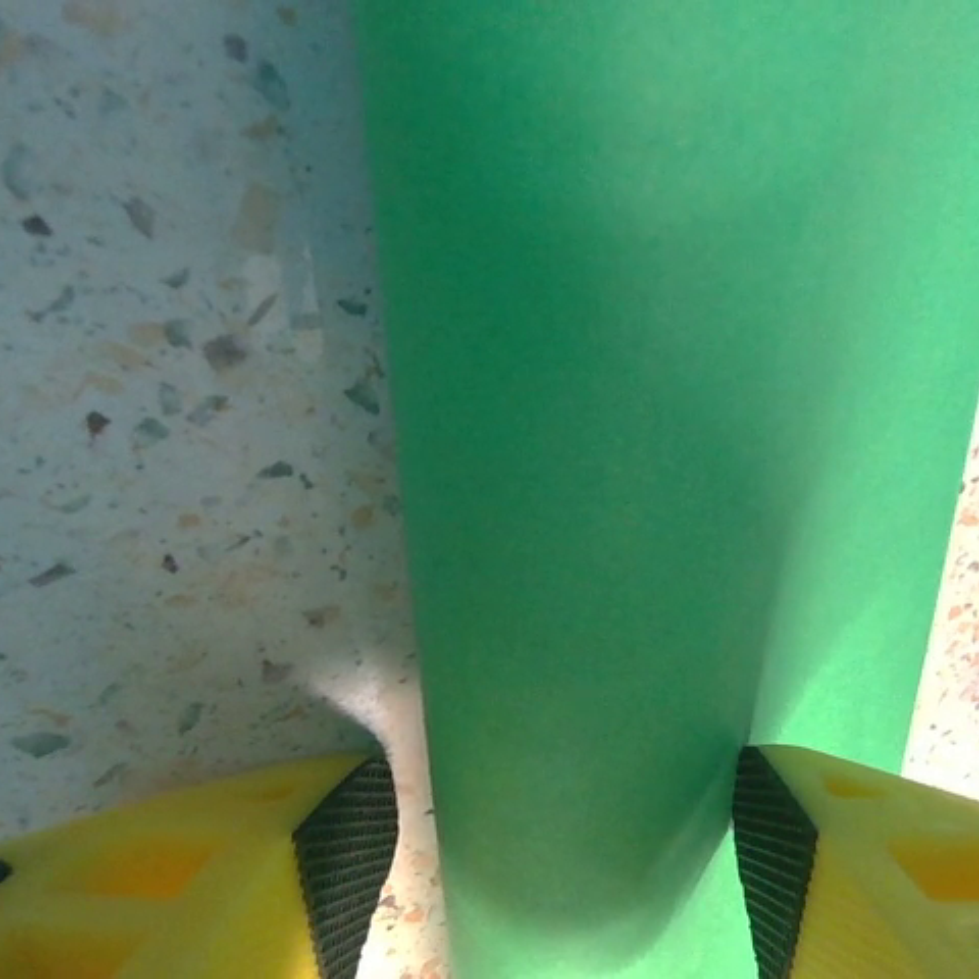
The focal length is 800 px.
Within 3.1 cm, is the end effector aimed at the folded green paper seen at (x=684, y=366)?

no

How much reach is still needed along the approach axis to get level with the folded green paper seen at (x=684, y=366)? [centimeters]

1.1 cm

